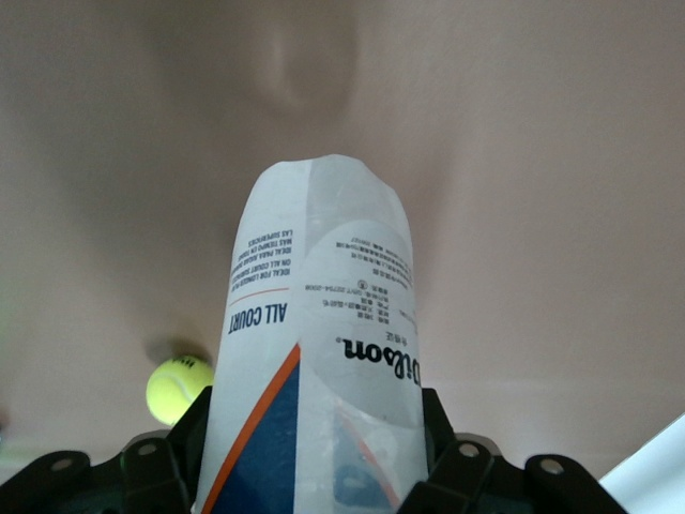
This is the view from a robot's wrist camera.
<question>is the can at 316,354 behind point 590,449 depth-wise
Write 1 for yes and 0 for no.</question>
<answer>0</answer>
